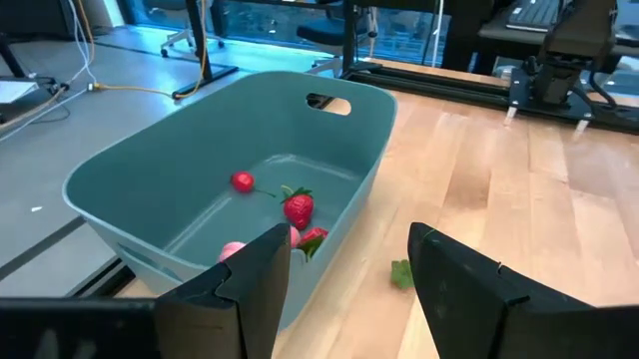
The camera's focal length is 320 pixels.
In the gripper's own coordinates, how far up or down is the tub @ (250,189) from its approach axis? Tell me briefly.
The gripper should go 88 millimetres down.
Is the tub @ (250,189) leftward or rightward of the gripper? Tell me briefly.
Left.
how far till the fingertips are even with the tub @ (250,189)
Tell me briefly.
Still 273 millimetres.
